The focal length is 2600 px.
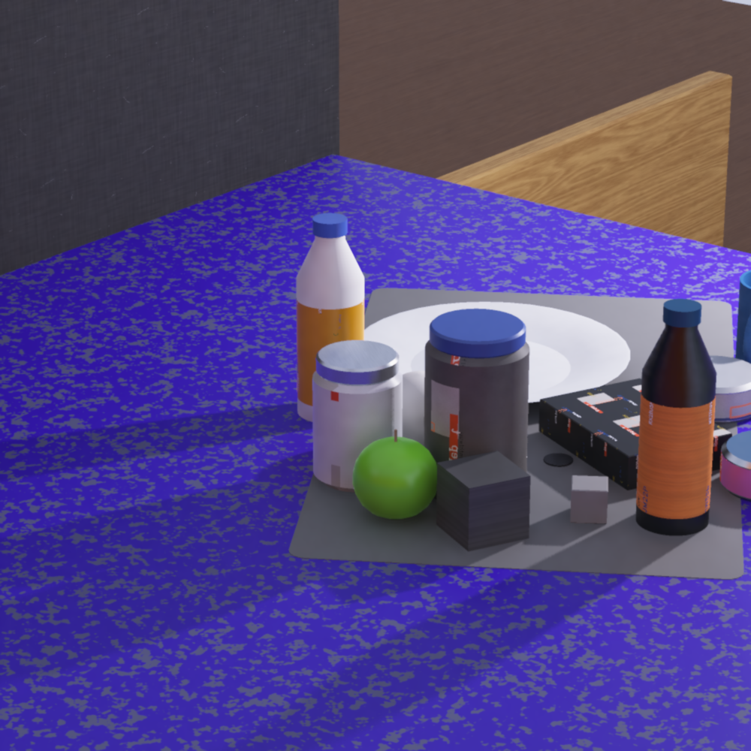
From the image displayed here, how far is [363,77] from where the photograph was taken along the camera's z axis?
21.573 feet

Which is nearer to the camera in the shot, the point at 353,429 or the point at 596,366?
the point at 353,429

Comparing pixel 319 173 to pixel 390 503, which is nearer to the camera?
pixel 390 503

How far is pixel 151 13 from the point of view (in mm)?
2740

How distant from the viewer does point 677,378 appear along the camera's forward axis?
2037 millimetres

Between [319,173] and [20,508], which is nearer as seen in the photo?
[20,508]

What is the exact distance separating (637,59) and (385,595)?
16.074 feet

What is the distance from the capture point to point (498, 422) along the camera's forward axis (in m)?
2.10

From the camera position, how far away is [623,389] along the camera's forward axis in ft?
7.51

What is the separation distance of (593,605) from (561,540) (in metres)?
0.11

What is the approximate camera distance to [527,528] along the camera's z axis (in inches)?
81.74

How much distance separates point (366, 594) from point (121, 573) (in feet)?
0.64

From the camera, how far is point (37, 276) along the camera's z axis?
2.65 metres

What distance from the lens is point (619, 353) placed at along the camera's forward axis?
2.41 meters

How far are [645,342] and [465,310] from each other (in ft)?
1.27

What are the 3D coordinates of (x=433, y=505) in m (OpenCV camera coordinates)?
(0.048, 0.107, 2.138)

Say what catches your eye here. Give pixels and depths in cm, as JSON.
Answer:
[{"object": "jar", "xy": [476, 386], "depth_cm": 208.4}, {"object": "bottle", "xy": [326, 301], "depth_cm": 225.3}]

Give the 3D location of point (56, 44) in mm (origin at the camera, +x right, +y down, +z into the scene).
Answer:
(-323, -335, 2640)
